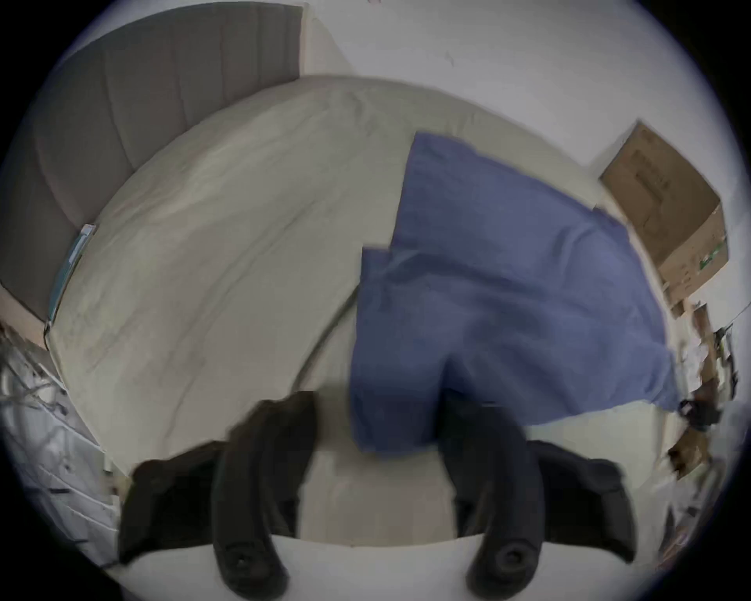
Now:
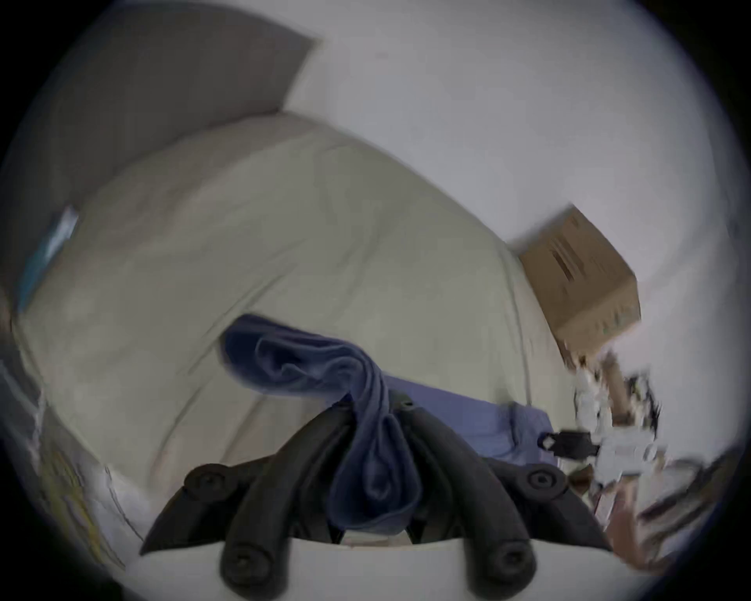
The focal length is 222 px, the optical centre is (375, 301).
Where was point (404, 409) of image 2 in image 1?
on the gripper
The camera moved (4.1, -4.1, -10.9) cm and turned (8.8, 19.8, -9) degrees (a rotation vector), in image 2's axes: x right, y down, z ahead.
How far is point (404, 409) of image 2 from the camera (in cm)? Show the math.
Same point in image 1: it moves with the camera, so can't triangulate
Depth by eye ≈ 8.7 cm
